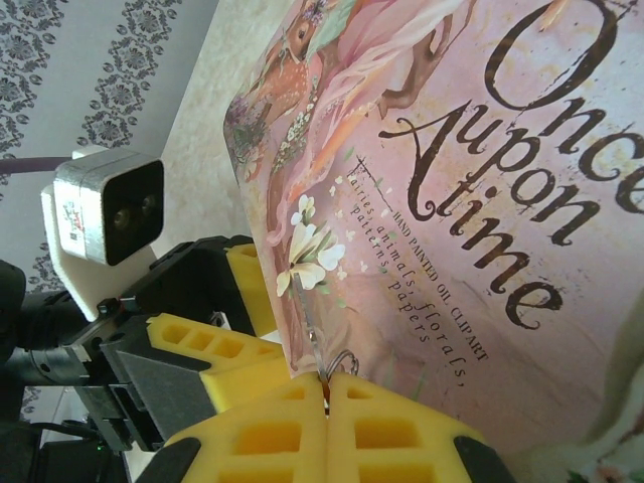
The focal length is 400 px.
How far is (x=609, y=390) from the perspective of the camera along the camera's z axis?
64mm

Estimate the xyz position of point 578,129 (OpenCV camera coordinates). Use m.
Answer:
(0.051, -0.023, 0.078)

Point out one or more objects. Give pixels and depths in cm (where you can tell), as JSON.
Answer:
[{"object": "key", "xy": [306, 313], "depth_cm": 12.7}, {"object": "ring", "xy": [342, 365]}]

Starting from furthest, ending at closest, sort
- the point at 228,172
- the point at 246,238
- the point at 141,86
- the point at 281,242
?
the point at 141,86
the point at 228,172
the point at 246,238
the point at 281,242

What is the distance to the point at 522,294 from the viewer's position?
7.9cm

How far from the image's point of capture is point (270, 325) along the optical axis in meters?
0.231

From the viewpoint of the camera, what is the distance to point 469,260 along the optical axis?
0.090 metres

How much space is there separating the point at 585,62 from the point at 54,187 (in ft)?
0.582

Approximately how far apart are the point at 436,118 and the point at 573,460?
3.25 inches

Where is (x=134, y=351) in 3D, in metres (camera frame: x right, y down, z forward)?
(-0.070, 0.039, 0.146)

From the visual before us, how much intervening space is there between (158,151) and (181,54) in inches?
6.43

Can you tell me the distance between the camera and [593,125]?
0.076 metres

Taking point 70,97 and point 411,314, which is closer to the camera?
point 411,314

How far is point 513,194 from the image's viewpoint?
86 mm

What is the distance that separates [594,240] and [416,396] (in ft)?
0.162

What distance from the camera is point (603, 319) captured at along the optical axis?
0.067m

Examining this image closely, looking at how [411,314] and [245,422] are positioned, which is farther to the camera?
[411,314]

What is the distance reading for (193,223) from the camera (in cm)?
44.1
